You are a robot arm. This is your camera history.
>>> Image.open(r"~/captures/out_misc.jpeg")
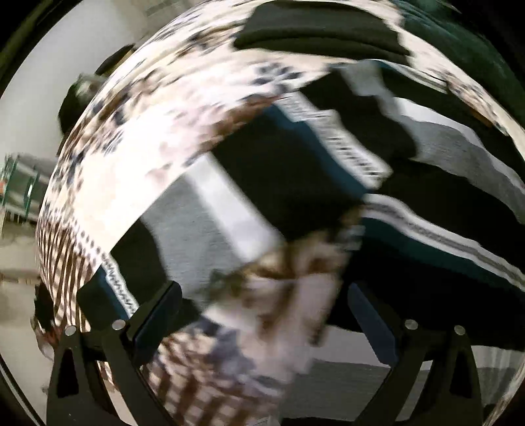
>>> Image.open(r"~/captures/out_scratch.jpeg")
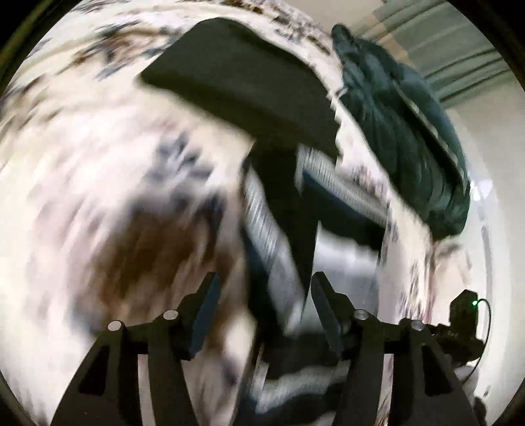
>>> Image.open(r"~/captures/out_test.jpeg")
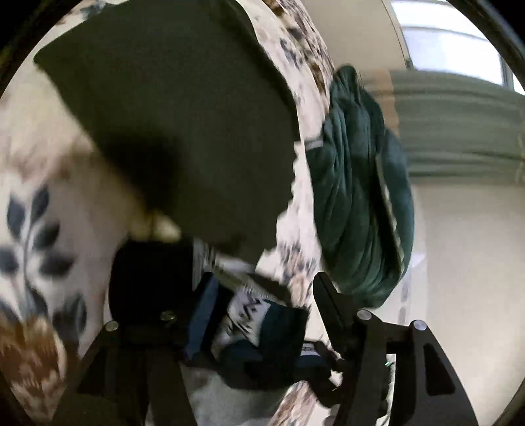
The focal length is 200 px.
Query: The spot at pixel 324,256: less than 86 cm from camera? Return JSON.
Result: {"answer": true}
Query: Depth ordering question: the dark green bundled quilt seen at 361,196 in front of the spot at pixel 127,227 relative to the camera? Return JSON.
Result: {"answer": false}
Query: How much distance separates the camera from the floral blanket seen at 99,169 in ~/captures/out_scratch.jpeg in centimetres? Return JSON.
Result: {"answer_cm": 13.0}
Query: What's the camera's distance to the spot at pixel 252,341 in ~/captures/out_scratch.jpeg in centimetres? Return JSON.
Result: {"answer_cm": 17.9}
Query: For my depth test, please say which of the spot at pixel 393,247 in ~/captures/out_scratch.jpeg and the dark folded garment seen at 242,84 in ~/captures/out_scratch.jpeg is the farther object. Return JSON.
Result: {"answer": "spot at pixel 393,247 in ~/captures/out_scratch.jpeg"}
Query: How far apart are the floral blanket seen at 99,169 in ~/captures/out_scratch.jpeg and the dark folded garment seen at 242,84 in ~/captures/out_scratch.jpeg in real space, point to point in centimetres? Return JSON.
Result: {"answer_cm": 19.0}
